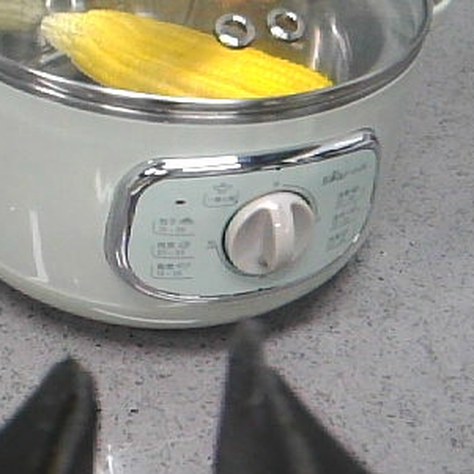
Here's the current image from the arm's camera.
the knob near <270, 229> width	3.9 centimeters.
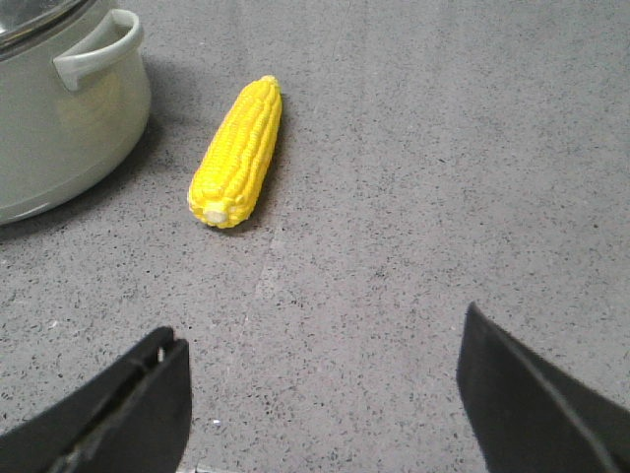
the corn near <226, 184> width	4.7 centimeters.
